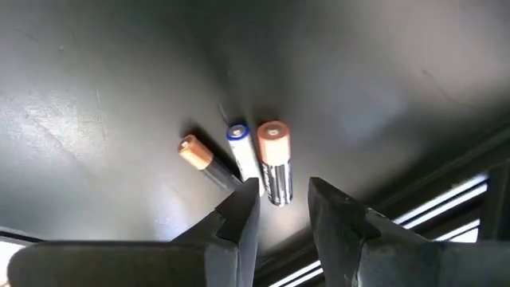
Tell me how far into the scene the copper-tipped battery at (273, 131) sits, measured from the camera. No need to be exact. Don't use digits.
Four inches
